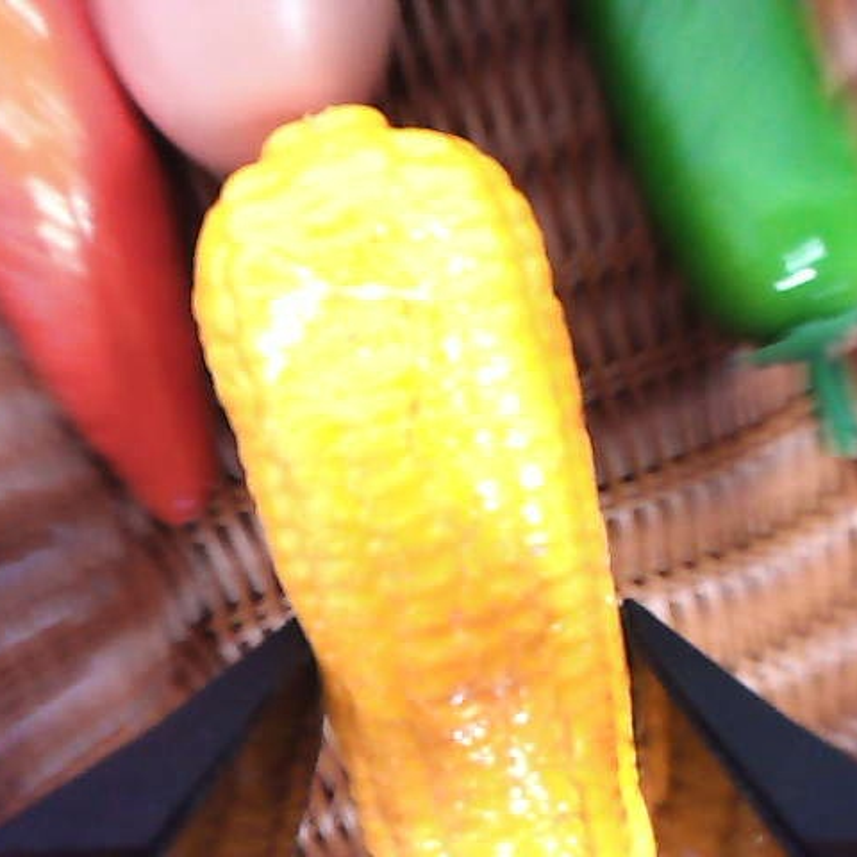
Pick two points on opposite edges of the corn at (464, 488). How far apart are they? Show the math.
Real span ≈ 4.1 cm
Opposite edges: (266, 542), (592, 455)
Apparent span = √((592 - 266)² + (542 - 455)²) = 337 px
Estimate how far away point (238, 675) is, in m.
0.097
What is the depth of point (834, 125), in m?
0.119
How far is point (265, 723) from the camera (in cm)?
9.2
